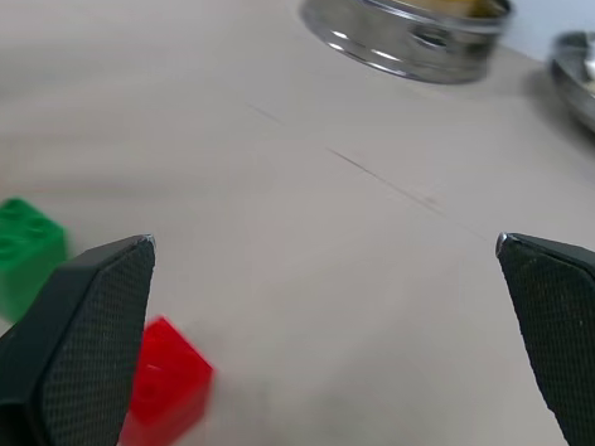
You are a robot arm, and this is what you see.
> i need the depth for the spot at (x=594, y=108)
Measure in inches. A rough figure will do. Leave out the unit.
17
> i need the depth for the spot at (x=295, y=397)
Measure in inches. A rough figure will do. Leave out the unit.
8
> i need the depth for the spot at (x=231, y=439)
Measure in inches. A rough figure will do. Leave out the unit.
7
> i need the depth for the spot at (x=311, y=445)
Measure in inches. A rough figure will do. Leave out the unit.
7
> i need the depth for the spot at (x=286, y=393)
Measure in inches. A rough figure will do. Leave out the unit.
8
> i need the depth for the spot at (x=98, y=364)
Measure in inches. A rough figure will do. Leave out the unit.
3
